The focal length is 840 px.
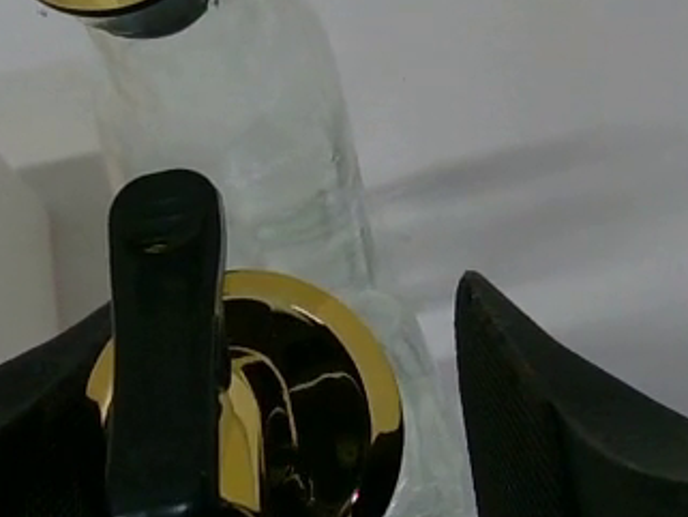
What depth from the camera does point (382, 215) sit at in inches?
14.34

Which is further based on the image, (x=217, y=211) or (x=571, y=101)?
(x=571, y=101)

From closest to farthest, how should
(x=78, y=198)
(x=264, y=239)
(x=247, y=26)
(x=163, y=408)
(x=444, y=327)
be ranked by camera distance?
1. (x=163, y=408)
2. (x=247, y=26)
3. (x=264, y=239)
4. (x=444, y=327)
5. (x=78, y=198)

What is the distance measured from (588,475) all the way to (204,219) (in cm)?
3.8

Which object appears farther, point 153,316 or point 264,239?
point 264,239

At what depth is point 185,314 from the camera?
6.8 centimetres

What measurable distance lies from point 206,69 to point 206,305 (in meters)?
0.08

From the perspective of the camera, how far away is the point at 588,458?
0.07 m

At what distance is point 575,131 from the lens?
36.7 cm

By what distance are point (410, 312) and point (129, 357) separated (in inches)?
11.35

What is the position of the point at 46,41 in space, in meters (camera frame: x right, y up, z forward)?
(-0.143, 0.104, 0.396)

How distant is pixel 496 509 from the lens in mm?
109

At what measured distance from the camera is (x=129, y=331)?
0.223 ft

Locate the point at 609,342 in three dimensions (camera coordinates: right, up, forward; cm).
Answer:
(10.8, -3.4, 34.6)

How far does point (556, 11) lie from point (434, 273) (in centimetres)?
13.7

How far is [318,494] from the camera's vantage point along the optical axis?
0.294 ft

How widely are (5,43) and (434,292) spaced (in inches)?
9.31

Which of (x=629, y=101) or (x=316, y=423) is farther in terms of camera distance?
(x=629, y=101)

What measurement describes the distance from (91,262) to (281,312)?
29.4cm

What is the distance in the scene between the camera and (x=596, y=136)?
1.200ft

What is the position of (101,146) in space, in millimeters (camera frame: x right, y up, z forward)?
(-111, 51, 382)

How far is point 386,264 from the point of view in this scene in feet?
1.17

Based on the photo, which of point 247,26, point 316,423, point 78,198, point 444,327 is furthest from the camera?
point 78,198
